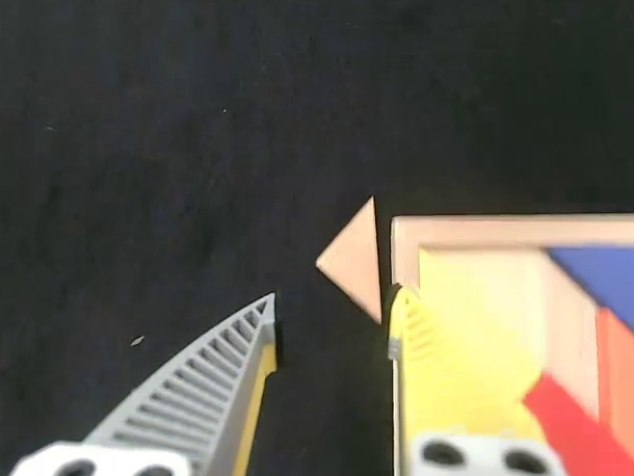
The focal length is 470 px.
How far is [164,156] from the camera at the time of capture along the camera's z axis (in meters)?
0.18

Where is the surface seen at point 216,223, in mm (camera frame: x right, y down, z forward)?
(-39, -6, 184)

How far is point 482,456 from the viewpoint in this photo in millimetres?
75

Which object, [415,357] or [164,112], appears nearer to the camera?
[415,357]

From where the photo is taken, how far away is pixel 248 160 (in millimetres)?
186

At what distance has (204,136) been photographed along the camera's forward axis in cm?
18.5

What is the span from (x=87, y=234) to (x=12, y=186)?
0.03 meters

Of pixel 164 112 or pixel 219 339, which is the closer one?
pixel 219 339

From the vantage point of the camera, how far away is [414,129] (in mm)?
191

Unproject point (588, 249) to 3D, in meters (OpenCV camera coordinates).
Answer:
(0.107, 0.005, 0.191)

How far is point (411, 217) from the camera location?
18.8 cm

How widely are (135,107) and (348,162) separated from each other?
0.284ft

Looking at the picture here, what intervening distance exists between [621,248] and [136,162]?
0.19 metres

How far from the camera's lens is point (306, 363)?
185 mm

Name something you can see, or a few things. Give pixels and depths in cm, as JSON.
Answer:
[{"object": "tan triangle", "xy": [353, 258], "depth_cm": 18.4}]

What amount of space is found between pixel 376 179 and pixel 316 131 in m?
0.03

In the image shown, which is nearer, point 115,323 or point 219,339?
point 219,339

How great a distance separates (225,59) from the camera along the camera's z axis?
0.614 feet
